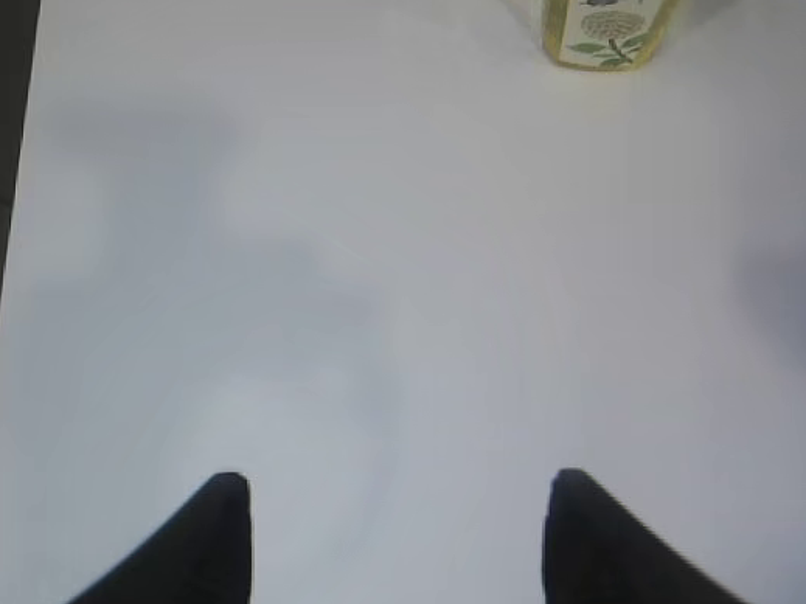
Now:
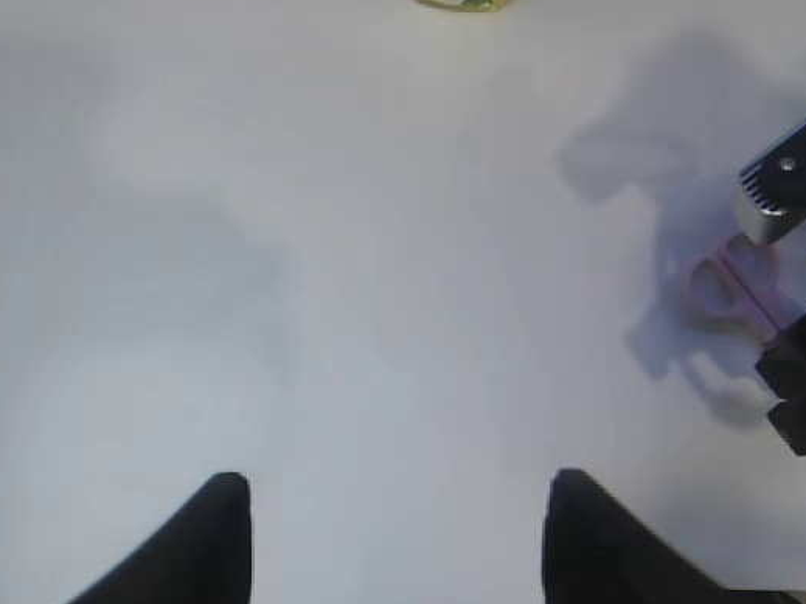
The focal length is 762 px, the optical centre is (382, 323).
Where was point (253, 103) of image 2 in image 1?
[396, 165]
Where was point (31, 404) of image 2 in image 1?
[190, 446]
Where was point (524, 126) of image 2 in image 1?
[664, 180]
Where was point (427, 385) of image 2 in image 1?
[565, 439]
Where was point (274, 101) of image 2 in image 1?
[415, 163]
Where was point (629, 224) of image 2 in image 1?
[780, 277]
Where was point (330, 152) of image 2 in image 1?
[468, 210]
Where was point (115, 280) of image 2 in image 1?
[267, 332]
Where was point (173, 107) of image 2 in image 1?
[321, 172]
